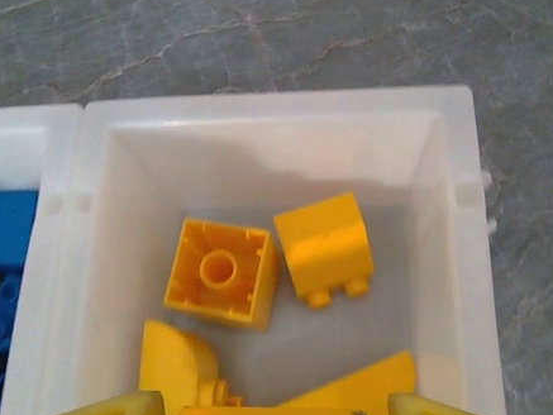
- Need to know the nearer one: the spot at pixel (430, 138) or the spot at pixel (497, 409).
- The spot at pixel (497, 409).
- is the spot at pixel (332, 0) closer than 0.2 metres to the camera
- Nope.
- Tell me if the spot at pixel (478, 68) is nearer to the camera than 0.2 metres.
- Nope.
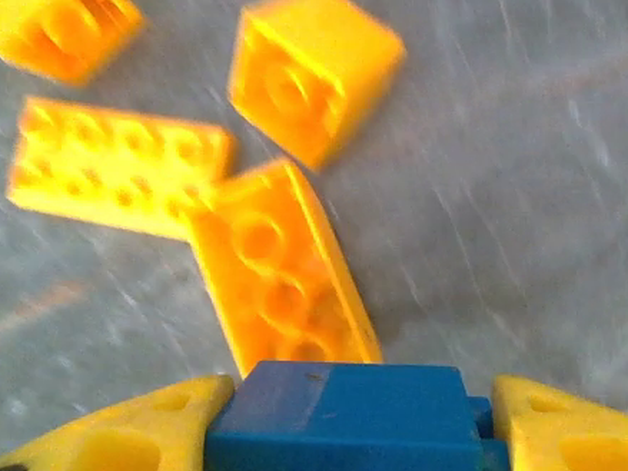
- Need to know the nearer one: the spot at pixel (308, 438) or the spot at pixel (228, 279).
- The spot at pixel (308, 438).
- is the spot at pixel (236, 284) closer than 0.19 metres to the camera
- Yep.
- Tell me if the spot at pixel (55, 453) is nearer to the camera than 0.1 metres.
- Yep.
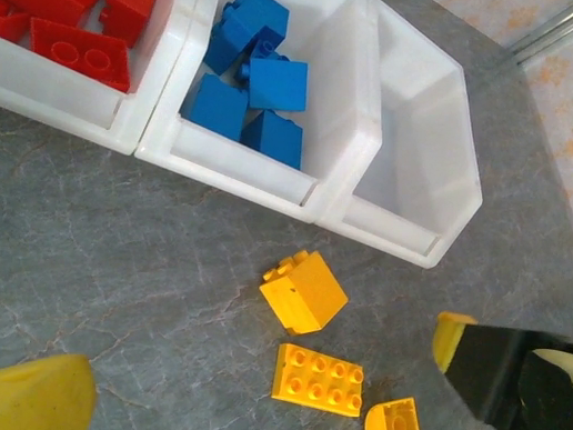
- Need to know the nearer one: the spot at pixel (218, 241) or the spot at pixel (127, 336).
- The spot at pixel (127, 336).
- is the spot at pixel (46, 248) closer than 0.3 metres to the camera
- Yep.
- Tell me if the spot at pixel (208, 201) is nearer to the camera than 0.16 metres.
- Nope.
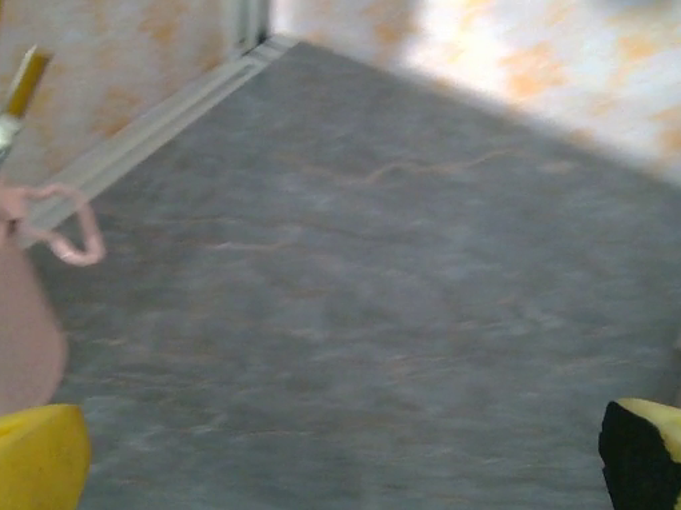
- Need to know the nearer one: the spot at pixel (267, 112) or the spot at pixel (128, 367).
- The spot at pixel (128, 367).
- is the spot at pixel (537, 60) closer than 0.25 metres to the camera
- Nope.
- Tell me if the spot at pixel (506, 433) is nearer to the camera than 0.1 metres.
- Nope.
